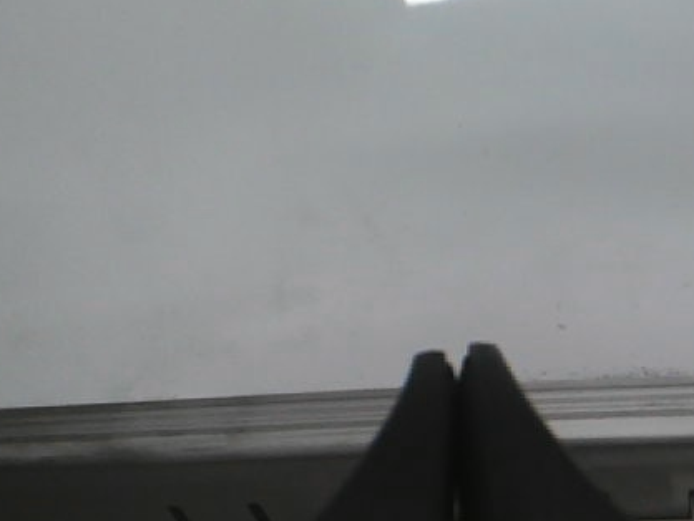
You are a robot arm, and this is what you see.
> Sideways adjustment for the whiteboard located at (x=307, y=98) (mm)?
50 millimeters to the left
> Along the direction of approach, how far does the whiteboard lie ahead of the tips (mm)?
174 millimeters
